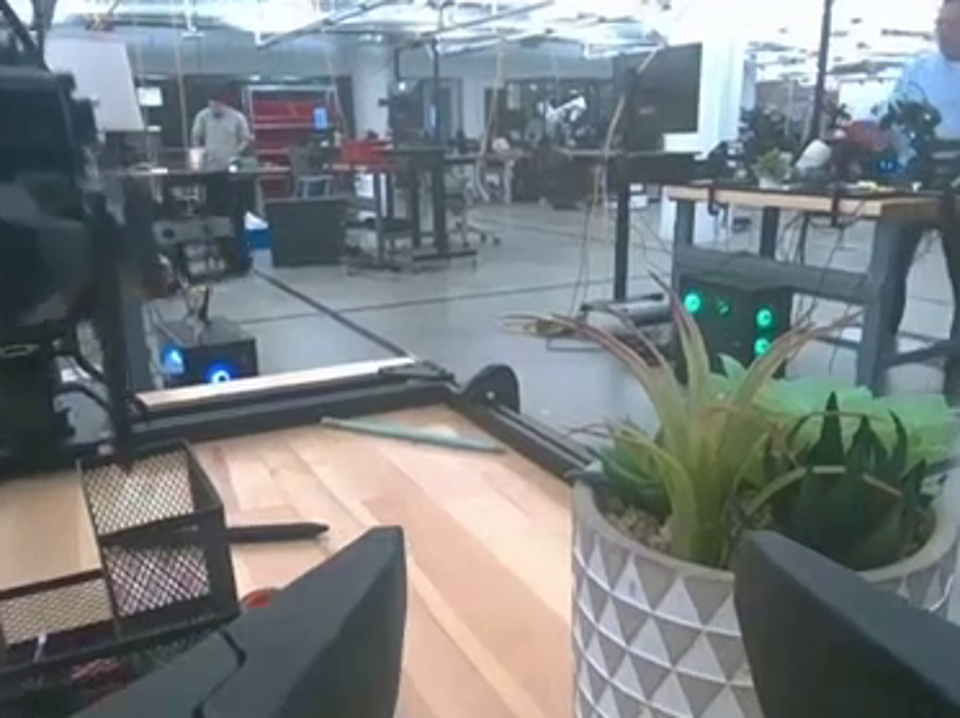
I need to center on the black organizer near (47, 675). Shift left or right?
Left
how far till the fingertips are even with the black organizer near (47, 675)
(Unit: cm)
Approximately 19.6cm
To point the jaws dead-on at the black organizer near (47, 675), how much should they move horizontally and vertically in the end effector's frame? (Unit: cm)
Left by 19.9cm and down by 15.5cm
